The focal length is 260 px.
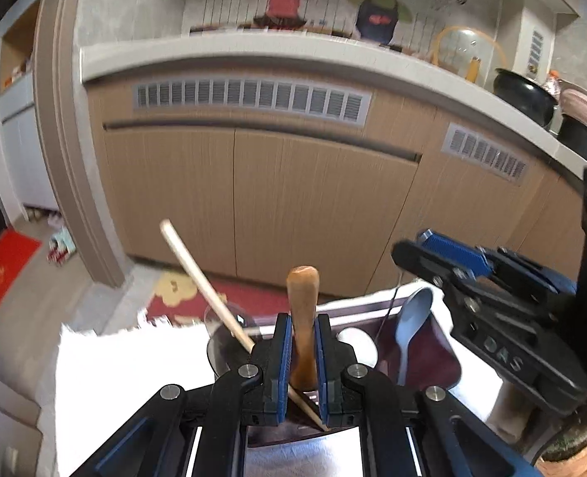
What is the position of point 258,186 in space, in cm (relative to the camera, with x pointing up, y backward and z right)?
(13.4, -64.4, -9.0)

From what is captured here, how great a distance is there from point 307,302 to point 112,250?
984 millimetres

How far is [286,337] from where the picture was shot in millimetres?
101

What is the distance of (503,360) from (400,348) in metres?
0.146

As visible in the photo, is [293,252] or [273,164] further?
[293,252]

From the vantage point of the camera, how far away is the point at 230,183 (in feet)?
2.129

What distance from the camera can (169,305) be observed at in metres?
0.860

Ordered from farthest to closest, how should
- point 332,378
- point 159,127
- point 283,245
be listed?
point 283,245 → point 159,127 → point 332,378

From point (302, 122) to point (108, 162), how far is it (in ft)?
2.011

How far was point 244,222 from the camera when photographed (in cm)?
72.4

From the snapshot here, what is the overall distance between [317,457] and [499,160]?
725mm

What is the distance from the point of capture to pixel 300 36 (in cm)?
38.5

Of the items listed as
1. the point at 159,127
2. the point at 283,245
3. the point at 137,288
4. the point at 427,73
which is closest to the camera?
the point at 427,73

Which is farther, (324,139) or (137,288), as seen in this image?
(137,288)

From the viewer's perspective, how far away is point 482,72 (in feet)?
2.326

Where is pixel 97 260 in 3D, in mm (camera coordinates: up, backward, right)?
(-66, -747, -728)

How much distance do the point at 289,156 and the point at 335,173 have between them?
0.116m

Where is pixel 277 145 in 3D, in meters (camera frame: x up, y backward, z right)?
(0.216, -0.570, -0.039)

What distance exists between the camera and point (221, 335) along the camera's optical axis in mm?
142

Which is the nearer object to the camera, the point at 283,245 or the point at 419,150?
the point at 419,150

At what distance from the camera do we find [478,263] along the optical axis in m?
0.136

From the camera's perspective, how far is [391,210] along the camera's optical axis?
63.4 centimetres

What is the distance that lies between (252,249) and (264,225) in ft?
0.357
